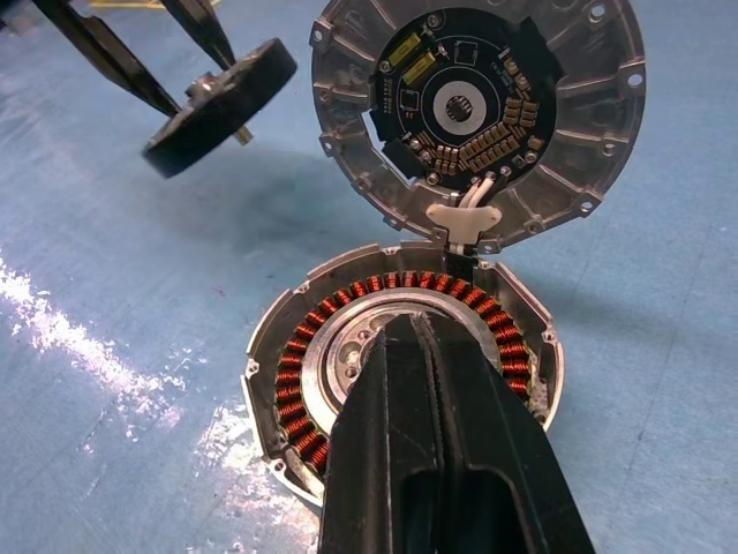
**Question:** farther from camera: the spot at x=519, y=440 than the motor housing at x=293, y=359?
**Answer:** No.

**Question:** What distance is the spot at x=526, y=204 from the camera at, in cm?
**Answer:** 14.2 cm.

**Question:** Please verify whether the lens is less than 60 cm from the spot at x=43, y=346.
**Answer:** Yes.

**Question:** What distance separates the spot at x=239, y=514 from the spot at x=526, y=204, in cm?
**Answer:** 13.8 cm.

